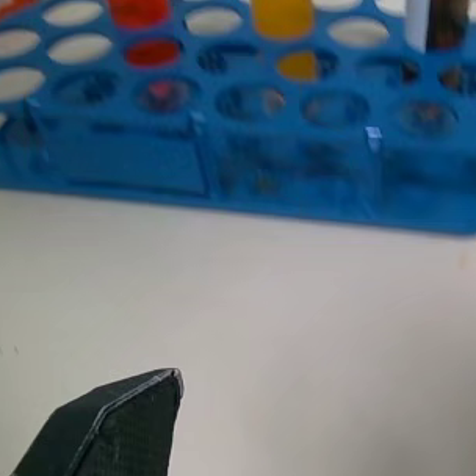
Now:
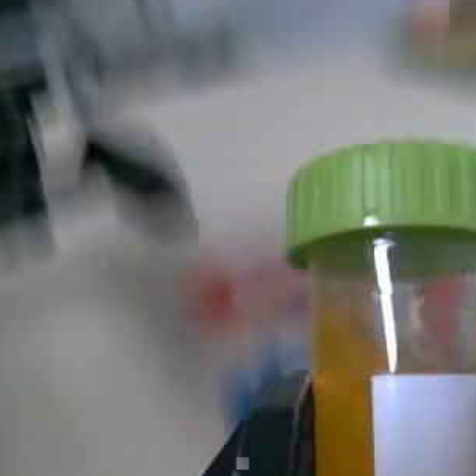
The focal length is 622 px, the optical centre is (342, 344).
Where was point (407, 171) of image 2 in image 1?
moved
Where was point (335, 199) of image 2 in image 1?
moved
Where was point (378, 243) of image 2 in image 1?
moved
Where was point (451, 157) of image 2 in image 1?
moved
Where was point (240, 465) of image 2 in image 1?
on the gripper
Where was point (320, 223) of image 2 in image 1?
moved
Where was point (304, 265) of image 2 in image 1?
on the gripper
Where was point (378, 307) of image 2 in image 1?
moved
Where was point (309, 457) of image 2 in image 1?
on the gripper
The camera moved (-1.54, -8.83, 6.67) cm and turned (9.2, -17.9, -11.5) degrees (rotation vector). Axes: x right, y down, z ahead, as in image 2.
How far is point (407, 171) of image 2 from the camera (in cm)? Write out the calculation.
Same point in image 1: it moved, so can't triangulate
Depth by eye ~ 7.9 cm
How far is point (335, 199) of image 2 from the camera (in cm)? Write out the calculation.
Same point in image 1: it moved, so can't triangulate
Depth by eye ~ 8.2 cm
